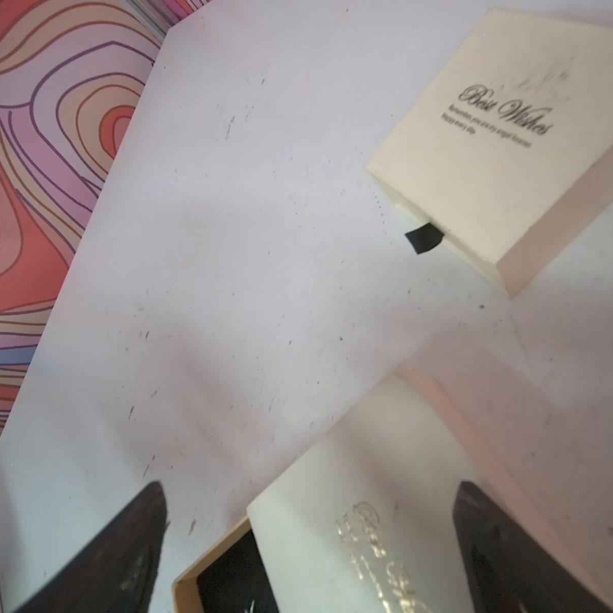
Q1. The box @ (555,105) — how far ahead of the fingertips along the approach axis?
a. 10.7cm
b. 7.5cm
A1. b

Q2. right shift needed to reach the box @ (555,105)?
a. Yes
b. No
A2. a

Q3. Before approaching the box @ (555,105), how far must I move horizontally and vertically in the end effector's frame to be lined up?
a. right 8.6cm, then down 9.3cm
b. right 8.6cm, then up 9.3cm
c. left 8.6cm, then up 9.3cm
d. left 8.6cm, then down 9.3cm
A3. b

